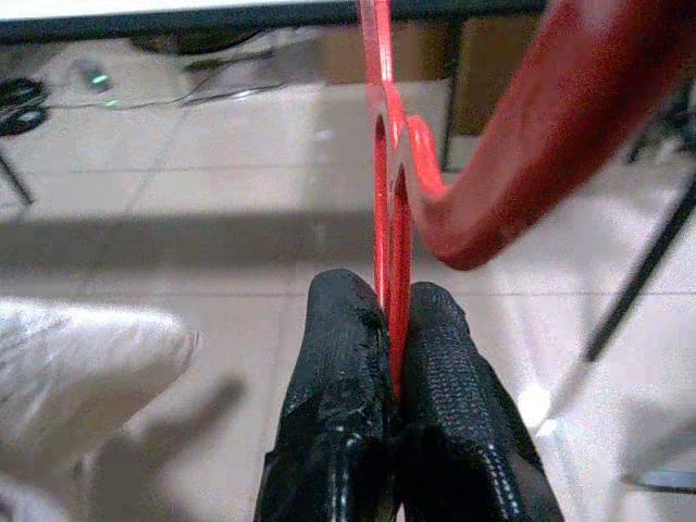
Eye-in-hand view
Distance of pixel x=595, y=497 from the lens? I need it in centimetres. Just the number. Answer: 75.5
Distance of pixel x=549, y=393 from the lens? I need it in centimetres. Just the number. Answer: 87.0
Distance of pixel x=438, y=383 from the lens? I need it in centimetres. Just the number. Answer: 6.2
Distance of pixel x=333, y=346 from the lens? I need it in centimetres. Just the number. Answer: 6.5
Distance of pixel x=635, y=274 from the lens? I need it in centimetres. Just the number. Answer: 76.6
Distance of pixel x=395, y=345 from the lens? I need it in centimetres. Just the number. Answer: 7.3
